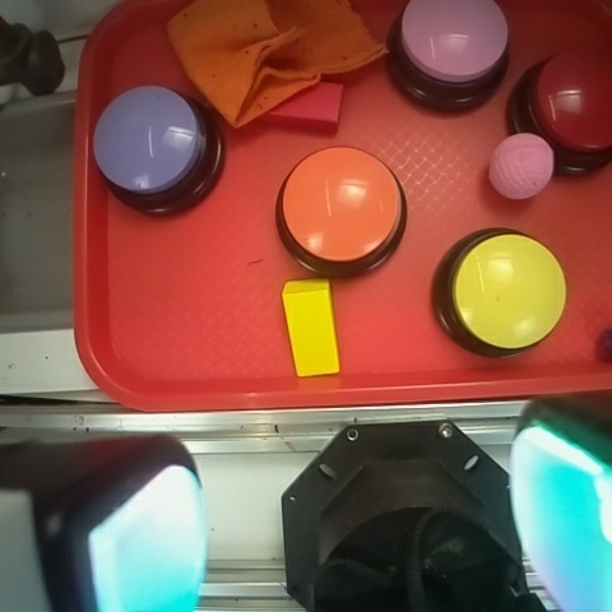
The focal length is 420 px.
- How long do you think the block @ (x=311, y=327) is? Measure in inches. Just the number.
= 2.5
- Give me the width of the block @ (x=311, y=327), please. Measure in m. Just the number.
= 0.030
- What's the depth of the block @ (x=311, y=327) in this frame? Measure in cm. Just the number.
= 27.2
